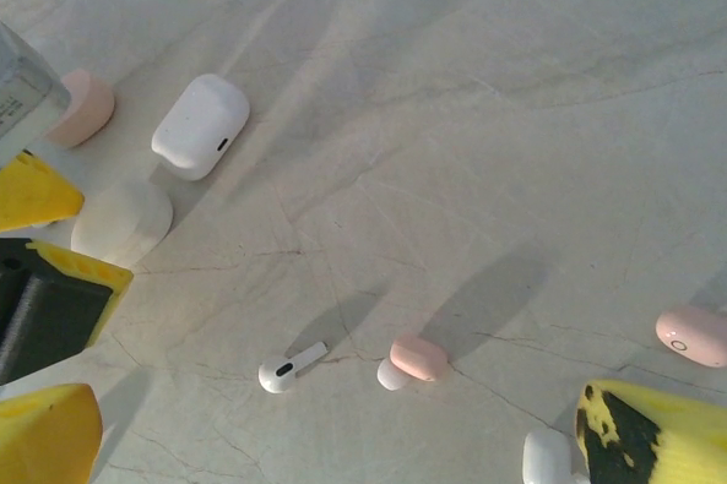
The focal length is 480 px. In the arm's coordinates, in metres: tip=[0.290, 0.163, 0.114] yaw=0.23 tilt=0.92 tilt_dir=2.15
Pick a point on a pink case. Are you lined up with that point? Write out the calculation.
Pink case: at (80, 107)
Spot straight below the gripper: (449, 413)
Gap right in the image ≈ -0.214 m
Gap up in the image ≈ 0.188 m
Image right, in the arm's axes = (cos(yaw), sin(yaw)) = (cos(0.23), sin(0.23)) = (0.974, 0.228)
Image up, in the arm's axes = (-sin(yaw), cos(yaw)) = (-0.228, 0.974)
Move = gap right * image right + gap up * image up = -0.214 * (0.974, 0.228) + 0.188 * (-0.228, 0.974) = (-0.251, 0.134) m
Target = tip + move = (0.290, 0.163) + (-0.251, 0.134) = (0.039, 0.297) m
Distance to move = sqrt((-0.251)^2 + 0.134^2) = 0.285 m
Lined up (within 0.02 m)? 0.285 >= 0.02, so no
